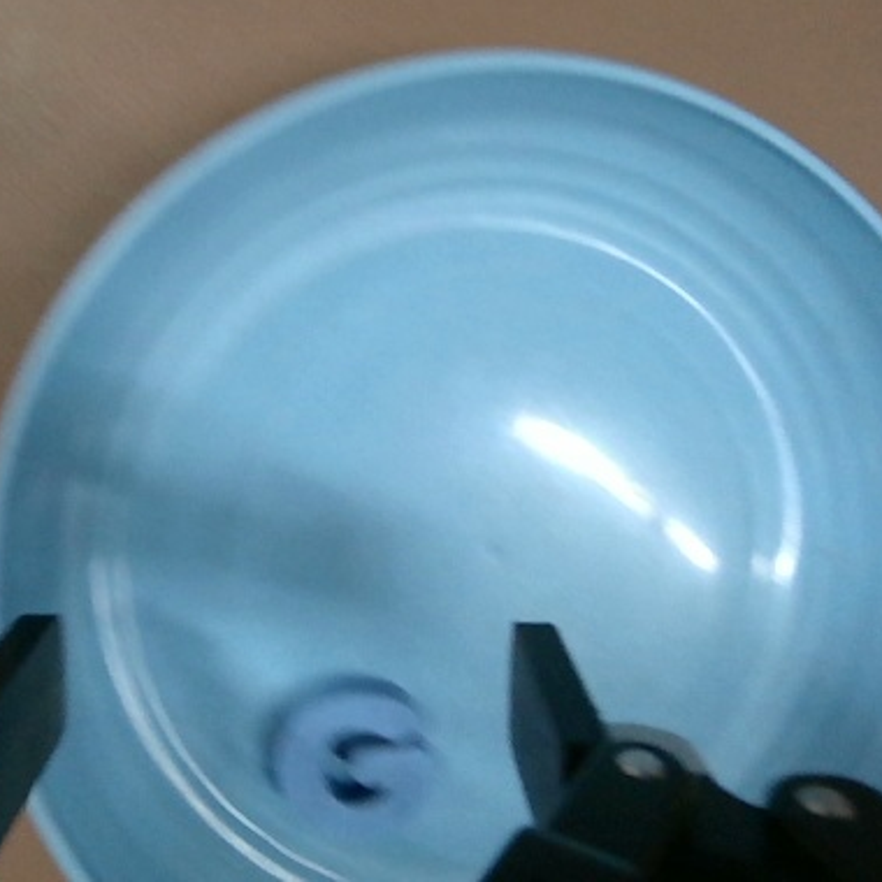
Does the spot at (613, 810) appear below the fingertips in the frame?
yes
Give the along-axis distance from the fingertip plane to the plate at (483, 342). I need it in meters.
0.030 m
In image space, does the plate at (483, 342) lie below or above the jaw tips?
above
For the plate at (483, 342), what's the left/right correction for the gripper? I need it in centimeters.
right: 4.0 cm
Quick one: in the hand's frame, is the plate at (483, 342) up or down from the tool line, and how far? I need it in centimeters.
up: 5.8 cm
